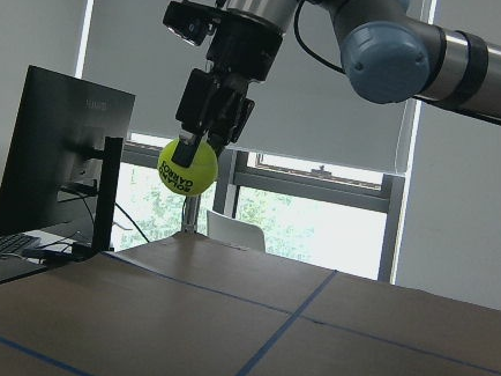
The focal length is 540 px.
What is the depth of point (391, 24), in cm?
52.9
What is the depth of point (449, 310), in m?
1.06
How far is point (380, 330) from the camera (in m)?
0.88
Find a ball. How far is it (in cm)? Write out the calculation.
Position in the image: (192, 181)
Edge pixels: (157, 165), (217, 170)
Size in pixels = √((217 - 157)² + (170 - 165)²) = 60 px
Real size ≈ 7.0 cm
Distance = focal length · real size / size in pixels = 540 · 7.0 / 60 = 63.0 cm
